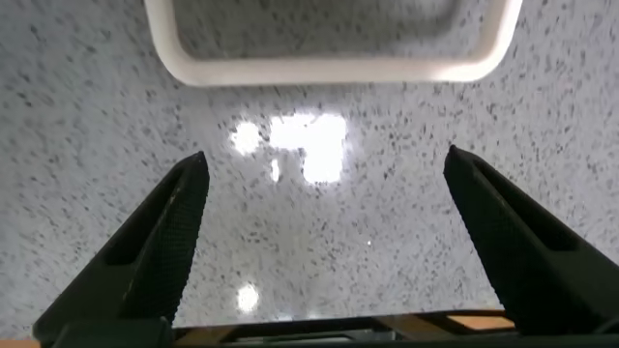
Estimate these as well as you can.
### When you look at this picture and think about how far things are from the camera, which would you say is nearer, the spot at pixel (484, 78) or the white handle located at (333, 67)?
the white handle located at (333, 67)

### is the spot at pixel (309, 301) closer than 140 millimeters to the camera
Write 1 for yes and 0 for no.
0

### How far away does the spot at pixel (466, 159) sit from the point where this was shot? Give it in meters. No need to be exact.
0.10 meters

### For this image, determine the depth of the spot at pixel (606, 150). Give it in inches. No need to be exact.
8 inches

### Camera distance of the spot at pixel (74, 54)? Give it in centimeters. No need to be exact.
16 centimeters

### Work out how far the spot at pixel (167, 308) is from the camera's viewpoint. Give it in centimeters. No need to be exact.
8 centimeters

